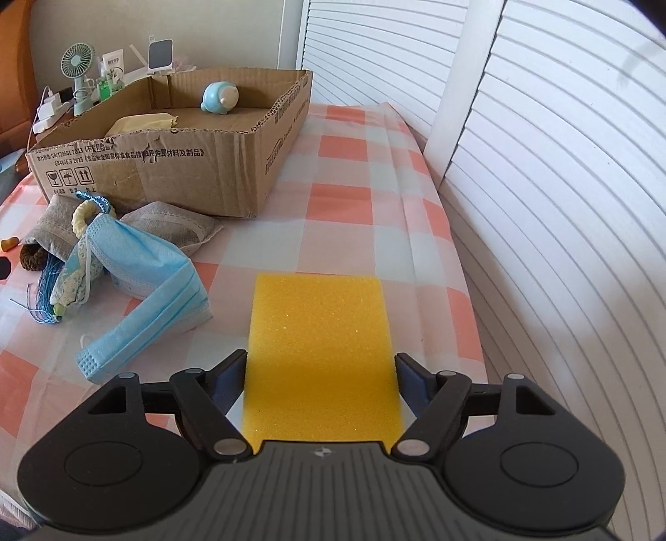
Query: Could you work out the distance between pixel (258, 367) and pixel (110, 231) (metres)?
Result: Looks like 0.126 m.
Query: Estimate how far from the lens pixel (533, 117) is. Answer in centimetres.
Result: Somewhere near 20.8 cm.
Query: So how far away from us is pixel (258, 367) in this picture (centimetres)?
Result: Roughly 12.2 cm.
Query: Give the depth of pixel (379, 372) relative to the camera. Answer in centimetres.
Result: Around 12.3 cm.
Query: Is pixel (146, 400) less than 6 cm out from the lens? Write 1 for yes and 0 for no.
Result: 0
